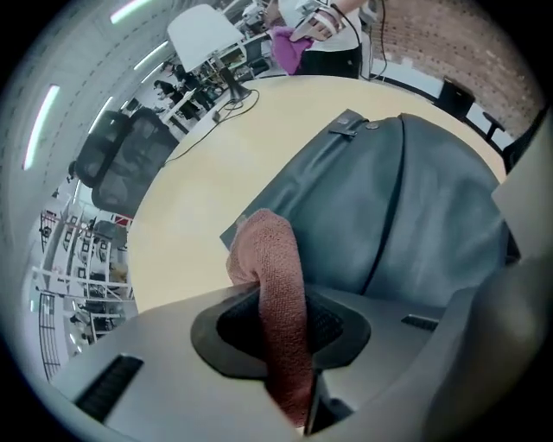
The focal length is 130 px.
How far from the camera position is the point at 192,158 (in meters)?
0.348

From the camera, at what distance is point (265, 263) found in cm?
8.3

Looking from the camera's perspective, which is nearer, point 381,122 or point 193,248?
point 381,122

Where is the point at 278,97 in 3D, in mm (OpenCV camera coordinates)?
(6, -351, 296)

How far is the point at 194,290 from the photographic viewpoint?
198 mm

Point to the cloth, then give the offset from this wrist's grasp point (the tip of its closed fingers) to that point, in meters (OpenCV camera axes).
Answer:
[274,286], offset (-0.009, -0.011, -0.032)

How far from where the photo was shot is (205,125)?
1.347 ft

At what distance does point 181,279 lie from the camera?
21.8 cm

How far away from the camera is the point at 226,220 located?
0.703 feet

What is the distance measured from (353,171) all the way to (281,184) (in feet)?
0.306

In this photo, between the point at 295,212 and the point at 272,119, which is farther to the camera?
the point at 272,119

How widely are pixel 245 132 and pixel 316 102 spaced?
0.606ft

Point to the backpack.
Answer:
[414,216]

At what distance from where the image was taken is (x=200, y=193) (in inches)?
10.52

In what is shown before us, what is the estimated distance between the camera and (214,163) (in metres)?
0.285

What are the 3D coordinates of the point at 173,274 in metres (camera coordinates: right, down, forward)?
(-0.227, 0.121, 0.231)

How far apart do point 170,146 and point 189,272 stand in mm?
650

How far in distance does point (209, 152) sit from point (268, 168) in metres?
0.220
